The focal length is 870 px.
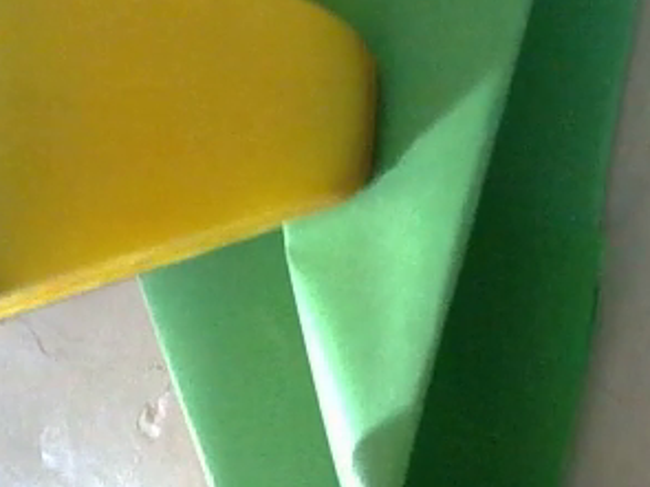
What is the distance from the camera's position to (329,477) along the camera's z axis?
10.7cm

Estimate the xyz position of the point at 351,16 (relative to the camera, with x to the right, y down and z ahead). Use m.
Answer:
(0.003, -0.025, 0.094)

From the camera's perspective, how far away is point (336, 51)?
78 millimetres

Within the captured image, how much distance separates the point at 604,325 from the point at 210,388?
5.9 cm

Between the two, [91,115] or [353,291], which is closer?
[91,115]

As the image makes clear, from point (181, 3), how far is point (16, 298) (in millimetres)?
26

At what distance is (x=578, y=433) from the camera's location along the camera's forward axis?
0.281 ft

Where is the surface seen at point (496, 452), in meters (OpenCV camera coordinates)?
(0.017, 0.021, 0.090)

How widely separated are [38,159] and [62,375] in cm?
10.9

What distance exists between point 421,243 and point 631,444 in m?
0.027

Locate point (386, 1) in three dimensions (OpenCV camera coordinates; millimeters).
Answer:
(6, -26, 91)

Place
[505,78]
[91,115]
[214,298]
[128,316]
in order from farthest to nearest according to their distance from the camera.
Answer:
[128,316]
[214,298]
[505,78]
[91,115]

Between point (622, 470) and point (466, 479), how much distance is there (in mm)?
17

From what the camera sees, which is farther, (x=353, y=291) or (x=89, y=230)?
(x=353, y=291)

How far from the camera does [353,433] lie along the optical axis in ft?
0.297

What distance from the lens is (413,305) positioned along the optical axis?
0.086m

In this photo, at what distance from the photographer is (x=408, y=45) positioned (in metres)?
0.089

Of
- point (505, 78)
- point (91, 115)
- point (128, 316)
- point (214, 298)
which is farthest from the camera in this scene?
point (128, 316)

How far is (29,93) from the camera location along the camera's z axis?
0.058 meters

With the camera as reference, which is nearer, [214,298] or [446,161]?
[446,161]

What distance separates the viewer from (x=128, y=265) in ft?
0.227

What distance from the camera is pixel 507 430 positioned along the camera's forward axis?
0.291 ft
